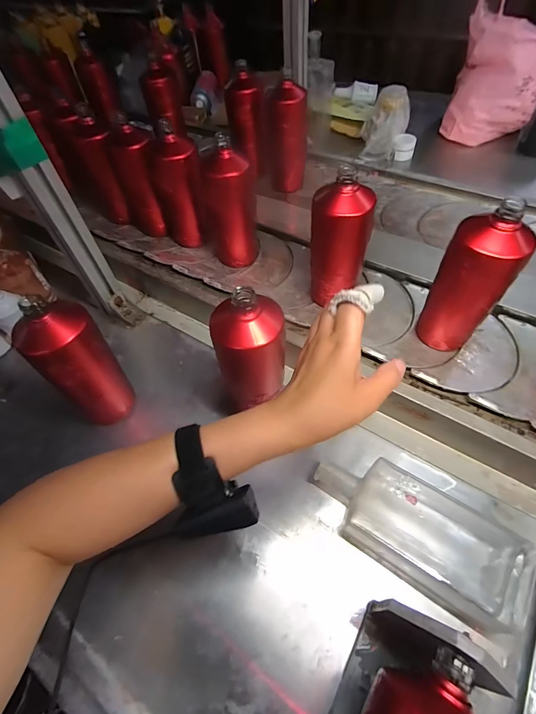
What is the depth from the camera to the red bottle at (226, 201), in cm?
60.1
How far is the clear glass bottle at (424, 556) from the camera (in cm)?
37.8
